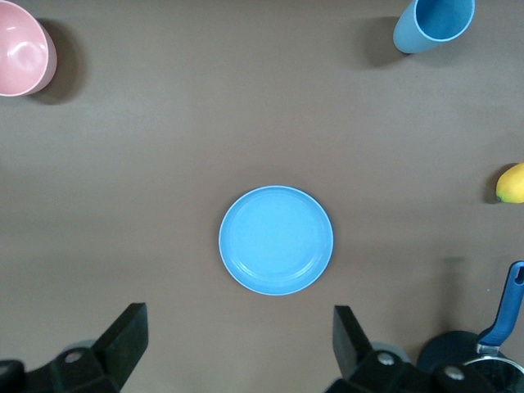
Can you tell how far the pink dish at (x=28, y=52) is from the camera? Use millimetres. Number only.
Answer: 517
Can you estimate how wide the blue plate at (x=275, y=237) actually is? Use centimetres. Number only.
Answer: 20.0
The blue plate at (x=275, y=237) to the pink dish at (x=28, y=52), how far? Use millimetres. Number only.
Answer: 515
